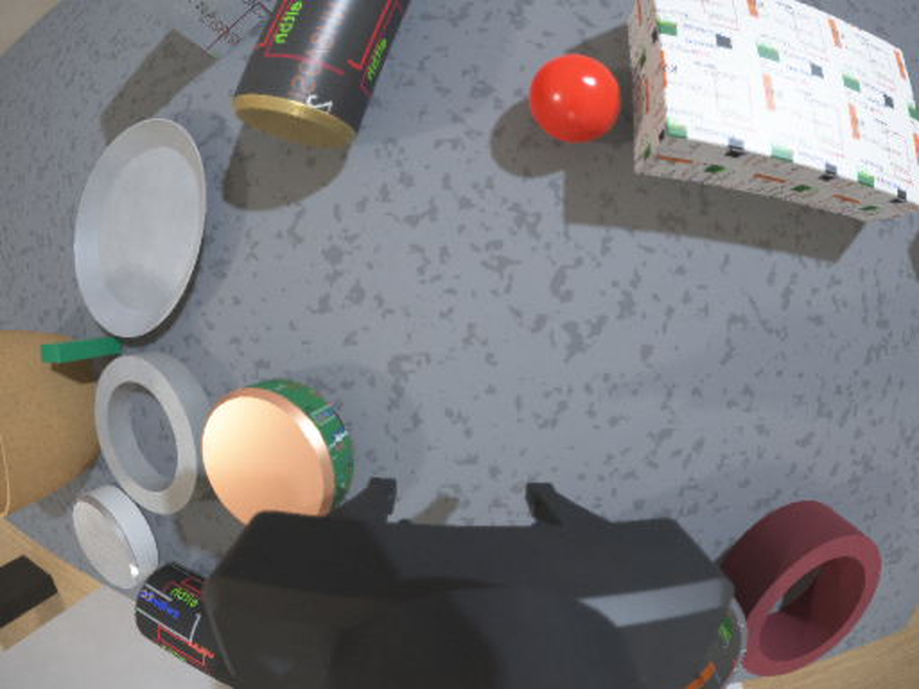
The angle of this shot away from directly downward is 10°.
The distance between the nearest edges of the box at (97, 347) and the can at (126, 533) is 0.109m.
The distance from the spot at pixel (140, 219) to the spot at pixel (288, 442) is 0.194m.
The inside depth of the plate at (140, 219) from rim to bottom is 0.014m.
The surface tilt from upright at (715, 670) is 5°.
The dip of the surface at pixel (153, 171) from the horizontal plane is 0°.
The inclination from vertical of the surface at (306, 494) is 90°.
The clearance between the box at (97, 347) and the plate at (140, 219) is 0.006m.
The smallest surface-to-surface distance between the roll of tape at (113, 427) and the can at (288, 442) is 0.012m.
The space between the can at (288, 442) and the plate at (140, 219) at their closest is 0.067m.
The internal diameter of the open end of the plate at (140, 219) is 0.146m.
